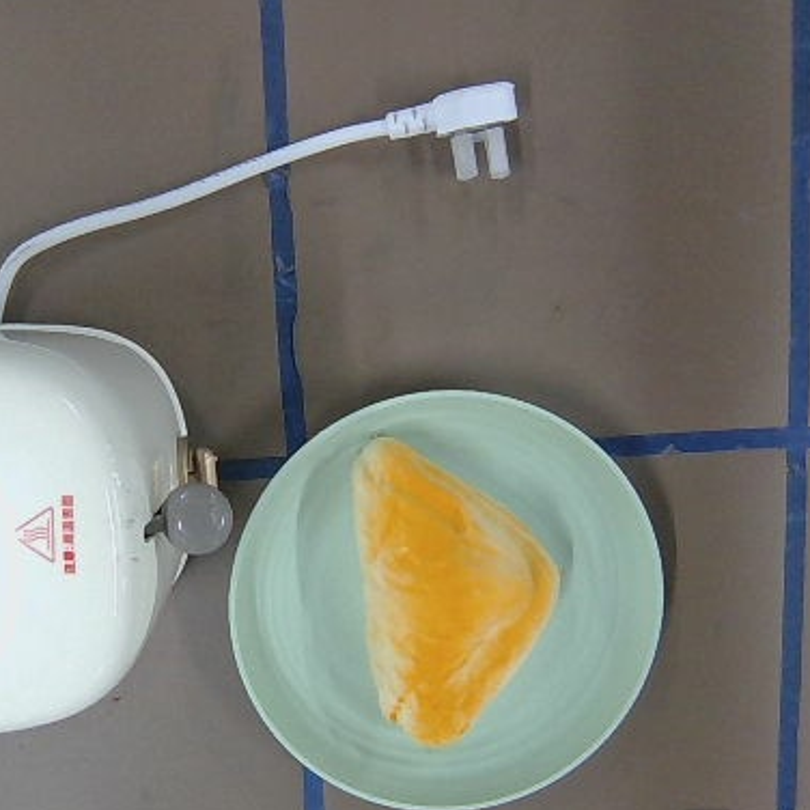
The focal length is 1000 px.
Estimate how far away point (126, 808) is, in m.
0.495
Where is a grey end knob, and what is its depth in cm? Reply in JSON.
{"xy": [192, 520], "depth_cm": 33.5}
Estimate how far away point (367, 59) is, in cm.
44.4
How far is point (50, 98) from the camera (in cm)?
44.3
